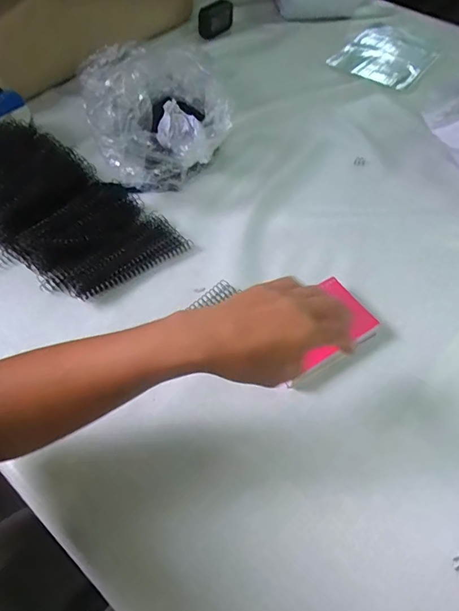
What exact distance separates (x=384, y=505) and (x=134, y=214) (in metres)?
0.440

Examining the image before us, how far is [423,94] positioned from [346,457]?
0.726 meters

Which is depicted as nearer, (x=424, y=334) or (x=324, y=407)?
(x=324, y=407)

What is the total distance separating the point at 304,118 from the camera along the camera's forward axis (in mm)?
769

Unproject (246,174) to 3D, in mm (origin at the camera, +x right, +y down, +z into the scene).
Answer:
(26, -202, 647)

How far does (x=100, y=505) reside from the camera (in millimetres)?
374

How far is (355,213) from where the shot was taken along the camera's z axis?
624 mm

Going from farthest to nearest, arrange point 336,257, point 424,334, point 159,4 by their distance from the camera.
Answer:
point 159,4, point 336,257, point 424,334

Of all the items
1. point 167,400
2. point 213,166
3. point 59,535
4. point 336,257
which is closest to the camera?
point 59,535

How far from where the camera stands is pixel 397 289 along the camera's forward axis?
547mm

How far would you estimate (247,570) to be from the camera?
1.195 feet

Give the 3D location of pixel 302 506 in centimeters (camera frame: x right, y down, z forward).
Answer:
(6.7, 18.6, 39.0)

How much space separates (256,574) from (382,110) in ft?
2.544

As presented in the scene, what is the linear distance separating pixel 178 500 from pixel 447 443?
0.272m

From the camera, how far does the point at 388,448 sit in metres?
0.422

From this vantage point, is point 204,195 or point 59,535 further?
point 204,195

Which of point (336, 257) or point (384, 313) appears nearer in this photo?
point (384, 313)

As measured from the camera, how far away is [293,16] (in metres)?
0.959

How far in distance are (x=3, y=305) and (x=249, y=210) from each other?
341 millimetres

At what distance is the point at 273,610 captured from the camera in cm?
35.3

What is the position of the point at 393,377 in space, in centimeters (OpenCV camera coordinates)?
(18.1, 8.0, 46.6)

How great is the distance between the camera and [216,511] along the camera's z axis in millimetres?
388

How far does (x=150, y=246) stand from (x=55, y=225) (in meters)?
0.118
